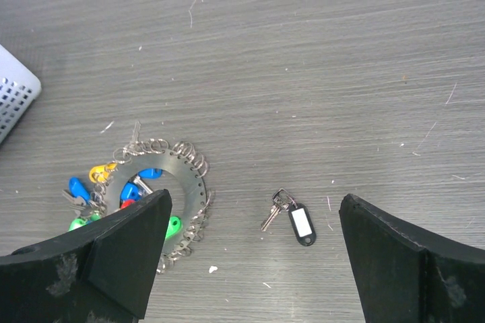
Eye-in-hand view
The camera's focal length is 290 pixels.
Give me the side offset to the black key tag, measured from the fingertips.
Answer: 4.8cm to the right
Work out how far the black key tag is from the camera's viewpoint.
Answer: 32.3cm
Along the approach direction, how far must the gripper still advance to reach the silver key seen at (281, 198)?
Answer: 10.5cm
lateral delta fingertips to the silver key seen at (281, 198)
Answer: 2.9cm to the right
